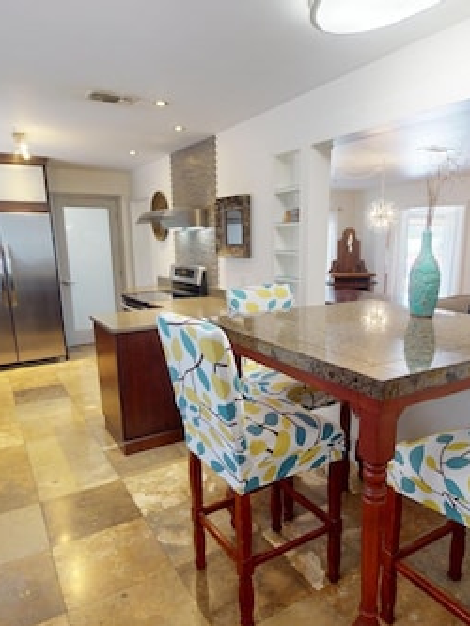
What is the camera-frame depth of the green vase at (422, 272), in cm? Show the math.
Edge pixels: (428, 226), (420, 317)
Real size parallel to the image plane ~ 36.4 cm
Size in the image = sqrt((428 - 420)**2 + (317 - 226)**2) = 91 px
Focal length ~ 430 px
Depth = focal length * real size / size in the image = 430 * 36.4 / 91 = 172.0 cm
